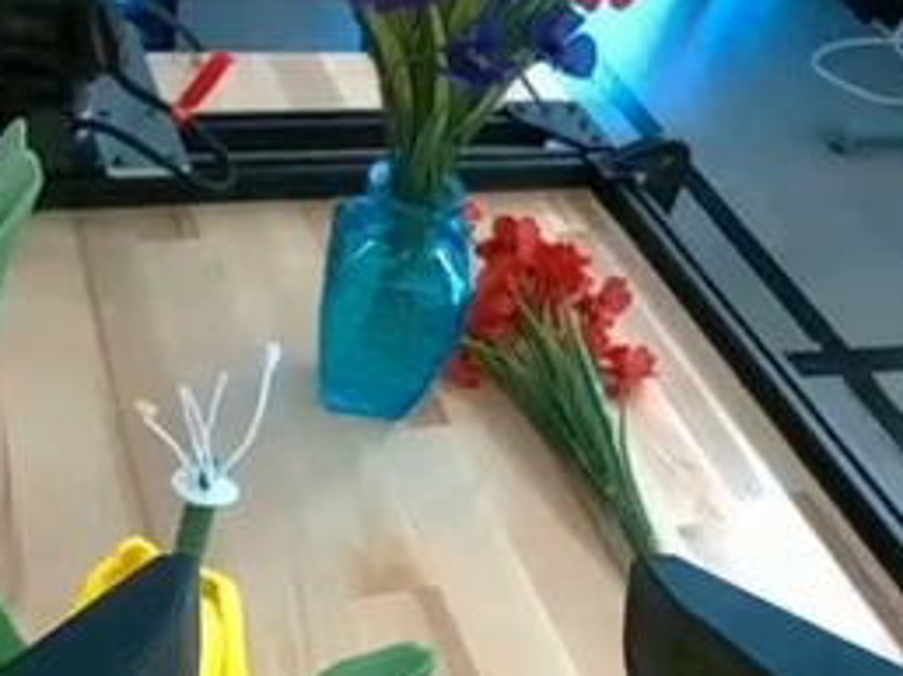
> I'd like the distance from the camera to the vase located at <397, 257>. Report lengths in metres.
0.513 metres
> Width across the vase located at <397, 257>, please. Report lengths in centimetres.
6.6 centimetres
